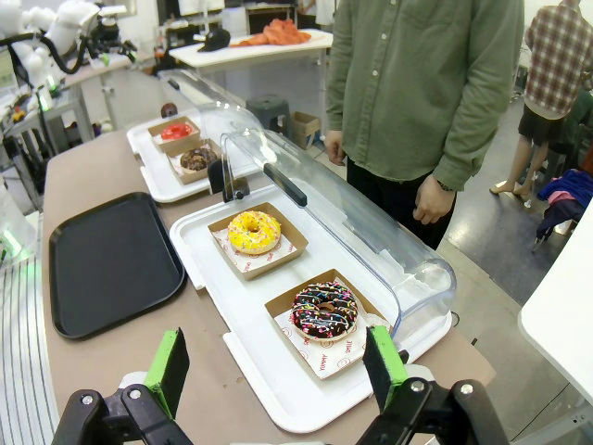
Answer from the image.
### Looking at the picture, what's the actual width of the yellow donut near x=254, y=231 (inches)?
Best guess: 4 in.

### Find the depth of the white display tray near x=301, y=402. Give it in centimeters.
Maybe 39 cm.

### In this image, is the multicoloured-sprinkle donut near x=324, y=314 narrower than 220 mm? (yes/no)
yes

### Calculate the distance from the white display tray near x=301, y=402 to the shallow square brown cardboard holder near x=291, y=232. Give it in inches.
I'd say 12 in.

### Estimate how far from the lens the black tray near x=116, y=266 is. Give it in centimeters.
Depth: 57 cm.

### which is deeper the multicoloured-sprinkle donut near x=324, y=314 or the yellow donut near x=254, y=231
The yellow donut, it's more distant.

